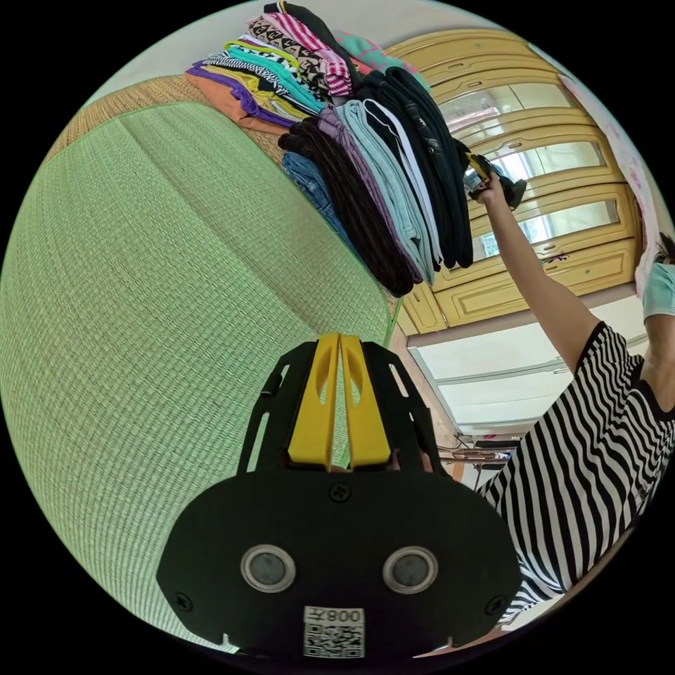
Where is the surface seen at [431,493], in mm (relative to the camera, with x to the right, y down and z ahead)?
(27, 44, 44)

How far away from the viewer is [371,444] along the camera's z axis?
65 mm

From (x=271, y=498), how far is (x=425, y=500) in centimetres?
4.4

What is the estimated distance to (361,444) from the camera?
6.5cm

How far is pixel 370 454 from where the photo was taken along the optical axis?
62 mm

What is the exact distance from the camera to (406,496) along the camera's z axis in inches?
1.75

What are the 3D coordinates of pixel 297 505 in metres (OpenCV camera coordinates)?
(-0.012, 0.045, 0.043)

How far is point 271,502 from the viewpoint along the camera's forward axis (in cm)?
4.3

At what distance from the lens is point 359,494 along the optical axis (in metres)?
0.05

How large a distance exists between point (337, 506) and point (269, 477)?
0.072 feet

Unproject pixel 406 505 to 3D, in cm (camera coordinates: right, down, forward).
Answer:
(1.9, 4.5, 4.3)

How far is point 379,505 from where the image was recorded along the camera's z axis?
0.04 m

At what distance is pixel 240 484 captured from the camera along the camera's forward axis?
4.6 centimetres

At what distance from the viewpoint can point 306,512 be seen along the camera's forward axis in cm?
4.1
